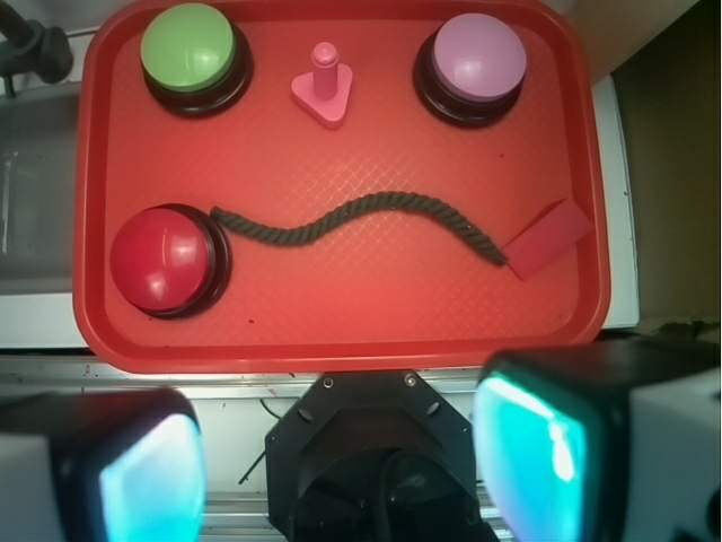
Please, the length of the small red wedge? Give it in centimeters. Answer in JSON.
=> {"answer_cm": 6.7}
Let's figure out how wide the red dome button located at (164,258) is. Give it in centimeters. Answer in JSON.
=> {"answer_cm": 8.2}
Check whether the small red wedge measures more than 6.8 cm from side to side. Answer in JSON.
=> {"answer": false}
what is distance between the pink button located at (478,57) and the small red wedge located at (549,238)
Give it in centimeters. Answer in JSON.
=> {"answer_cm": 14.7}
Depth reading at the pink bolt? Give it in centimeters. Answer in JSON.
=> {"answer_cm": 26.9}
